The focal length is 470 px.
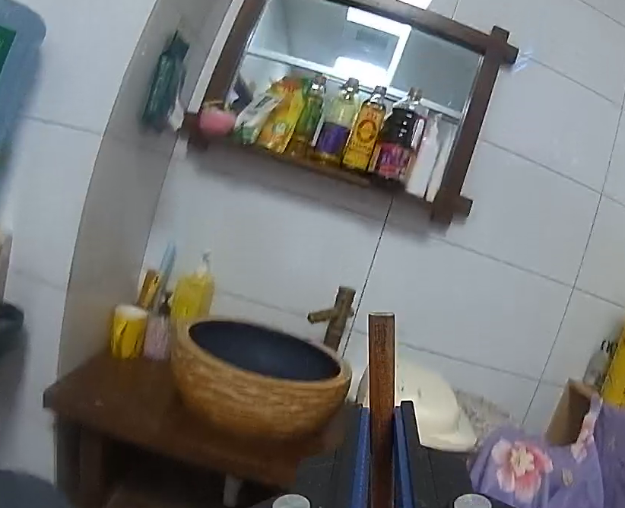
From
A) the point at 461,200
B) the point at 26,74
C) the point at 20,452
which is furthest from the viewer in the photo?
the point at 461,200

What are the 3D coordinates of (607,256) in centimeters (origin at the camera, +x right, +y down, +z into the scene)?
(88.1, -0.8, 120.2)

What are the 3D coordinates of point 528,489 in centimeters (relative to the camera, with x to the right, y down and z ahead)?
(40.8, 45.3, 74.5)

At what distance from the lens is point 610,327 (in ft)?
4.00

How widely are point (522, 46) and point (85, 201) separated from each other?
1186mm

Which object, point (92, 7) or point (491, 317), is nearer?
point (92, 7)

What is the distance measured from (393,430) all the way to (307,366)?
968 millimetres

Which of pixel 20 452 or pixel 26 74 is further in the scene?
pixel 20 452

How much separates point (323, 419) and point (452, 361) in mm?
518

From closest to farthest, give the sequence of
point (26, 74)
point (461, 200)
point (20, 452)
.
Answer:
point (26, 74) < point (20, 452) < point (461, 200)

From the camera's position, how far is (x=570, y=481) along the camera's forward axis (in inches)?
30.72

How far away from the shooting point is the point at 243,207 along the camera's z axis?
1202 millimetres

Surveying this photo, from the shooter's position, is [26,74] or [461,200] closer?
[26,74]

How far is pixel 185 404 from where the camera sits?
88.2 centimetres

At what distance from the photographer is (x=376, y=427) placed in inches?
4.25

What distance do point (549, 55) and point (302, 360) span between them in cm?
110.0

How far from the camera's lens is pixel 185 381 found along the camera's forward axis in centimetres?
84.6

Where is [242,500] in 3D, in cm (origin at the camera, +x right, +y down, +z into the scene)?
(-18.4, 57.6, 99.0)

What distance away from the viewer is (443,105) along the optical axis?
118.7cm

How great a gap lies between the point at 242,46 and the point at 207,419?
2.995 feet

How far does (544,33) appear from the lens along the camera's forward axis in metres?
1.15

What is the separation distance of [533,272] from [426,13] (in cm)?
78.1

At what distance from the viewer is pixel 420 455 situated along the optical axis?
0.09m
